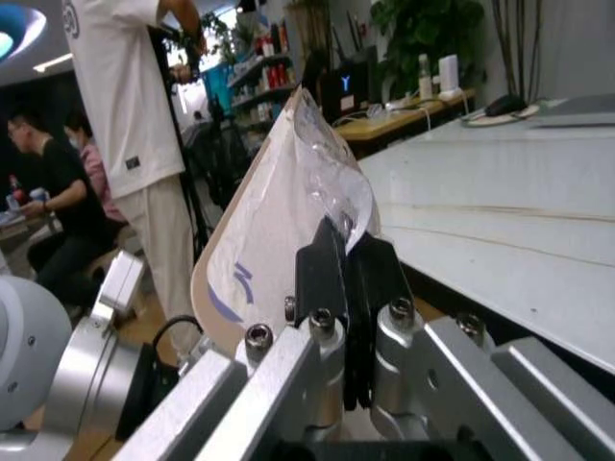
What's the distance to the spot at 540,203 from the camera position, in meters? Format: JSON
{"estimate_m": 0.412}
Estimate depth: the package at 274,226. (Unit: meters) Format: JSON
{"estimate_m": 0.153}
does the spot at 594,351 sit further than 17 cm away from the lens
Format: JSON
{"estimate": true}
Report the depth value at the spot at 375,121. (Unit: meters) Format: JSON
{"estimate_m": 1.536}
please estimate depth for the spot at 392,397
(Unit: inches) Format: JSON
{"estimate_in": 3.7}
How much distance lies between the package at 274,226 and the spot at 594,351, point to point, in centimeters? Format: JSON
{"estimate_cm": 24.4}
